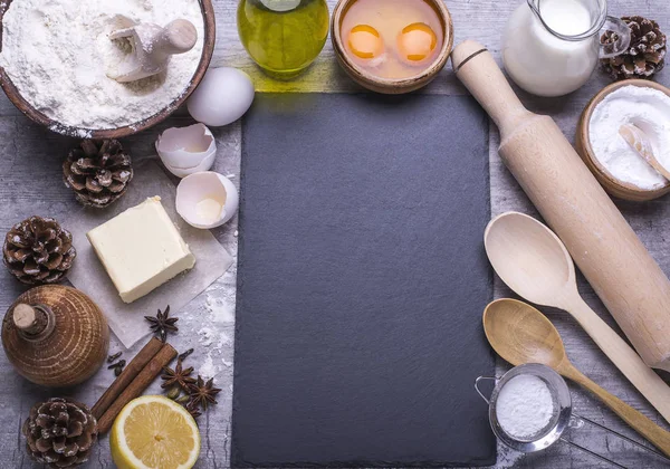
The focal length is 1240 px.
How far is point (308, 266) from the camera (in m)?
1.045
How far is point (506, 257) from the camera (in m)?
1.041
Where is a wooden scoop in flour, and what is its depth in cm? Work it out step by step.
Position in the image: (150, 47)
Opposite edges: (107, 72), (194, 27)
Apparent size = √((194 - 107)² + (72 - 27)²) = 98 px
True size ≈ 7.7 cm
Distance = focal length · true size / apparent size = 1240 · 7.7 / 98 = 97.4 cm
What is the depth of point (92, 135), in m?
0.986
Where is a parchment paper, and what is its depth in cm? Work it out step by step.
Position in the image: (169, 290)
Opposite edges: (120, 340), (169, 179)
Apparent size = √((169 - 120)² + (340 - 179)²) = 168 px
True size ≈ 14.1 cm
Distance = focal length · true size / apparent size = 1240 · 14.1 / 168 = 104.1 cm
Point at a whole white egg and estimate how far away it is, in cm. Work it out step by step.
Position in the image: (221, 97)
Opposite edges: (192, 116), (249, 77)
Apparent size = √((249 - 192)² + (116 - 77)²) = 69 px
True size ≈ 5.7 cm
Distance = focal length · true size / apparent size = 1240 · 5.7 / 69 = 102.4 cm
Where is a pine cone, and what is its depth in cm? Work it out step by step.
Position in the image: (97, 172)
Opposite edges: (73, 189), (126, 153)
Apparent size = √((126 - 73)² + (189 - 153)²) = 64 px
True size ≈ 5.3 cm
Distance = focal length · true size / apparent size = 1240 · 5.3 / 64 = 102.7 cm
